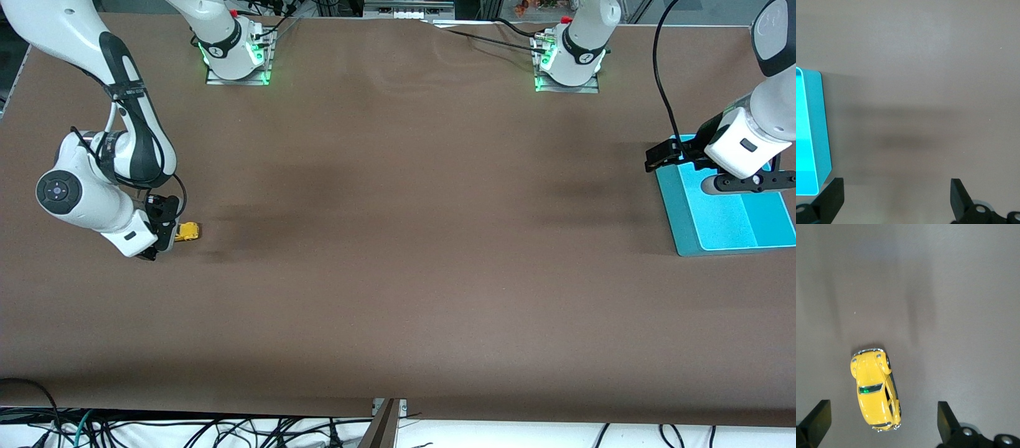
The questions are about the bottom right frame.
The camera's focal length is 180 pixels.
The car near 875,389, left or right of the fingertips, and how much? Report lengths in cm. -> 1.5 centimetres left or so.
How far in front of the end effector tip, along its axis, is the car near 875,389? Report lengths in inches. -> Close to 1.7 inches.
